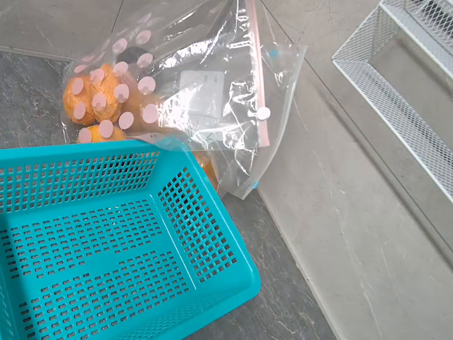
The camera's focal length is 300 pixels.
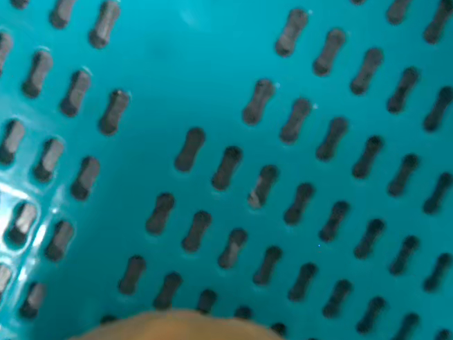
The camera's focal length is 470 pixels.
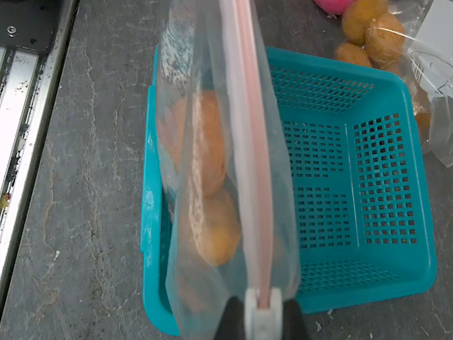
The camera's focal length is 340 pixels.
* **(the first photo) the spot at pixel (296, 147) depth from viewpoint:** 739 millimeters.
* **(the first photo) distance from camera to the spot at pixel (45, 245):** 371 millimeters.
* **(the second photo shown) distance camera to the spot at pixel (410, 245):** 114 millimeters.
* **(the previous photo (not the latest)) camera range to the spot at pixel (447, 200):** 110 millimeters.
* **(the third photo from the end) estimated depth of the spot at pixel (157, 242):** 492 millimeters.
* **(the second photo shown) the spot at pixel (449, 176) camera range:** 110 millimeters.
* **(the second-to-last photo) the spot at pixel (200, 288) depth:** 109 millimeters.
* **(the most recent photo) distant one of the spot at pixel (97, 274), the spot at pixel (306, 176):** The spot at pixel (306, 176).
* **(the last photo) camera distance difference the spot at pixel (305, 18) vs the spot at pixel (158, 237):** 227 millimeters.
